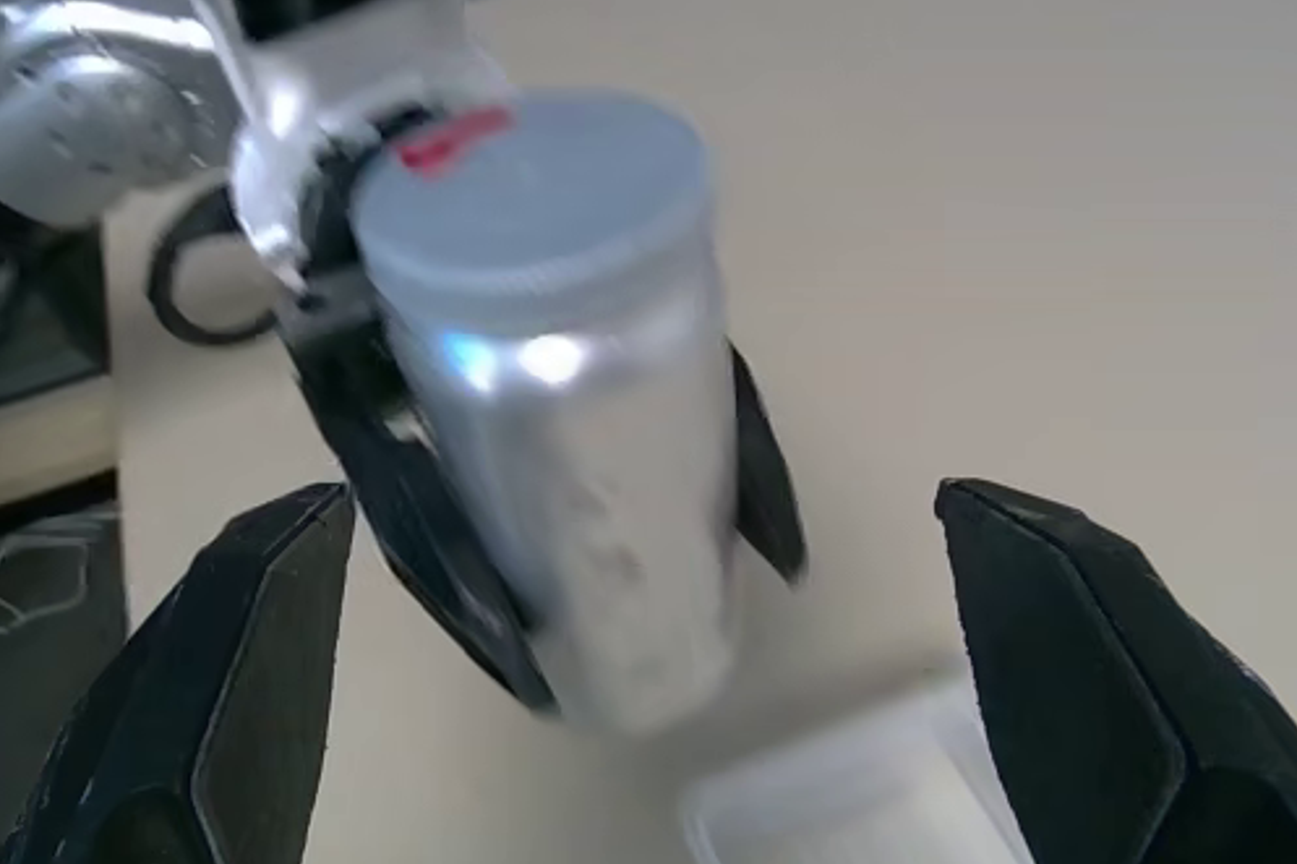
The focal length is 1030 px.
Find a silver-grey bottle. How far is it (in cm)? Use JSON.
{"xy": [533, 231], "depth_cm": 14.1}
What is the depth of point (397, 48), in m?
0.21
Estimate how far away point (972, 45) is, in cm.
60.7
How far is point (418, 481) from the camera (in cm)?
18.4
